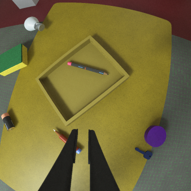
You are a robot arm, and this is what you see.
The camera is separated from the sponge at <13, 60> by 0.311 m.
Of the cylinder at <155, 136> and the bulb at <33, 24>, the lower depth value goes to the cylinder.
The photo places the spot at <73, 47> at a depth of 0.307 m.
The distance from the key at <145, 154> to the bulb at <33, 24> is 0.482 m.
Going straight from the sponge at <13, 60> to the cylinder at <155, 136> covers 0.432 m.
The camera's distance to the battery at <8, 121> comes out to 0.296 m.
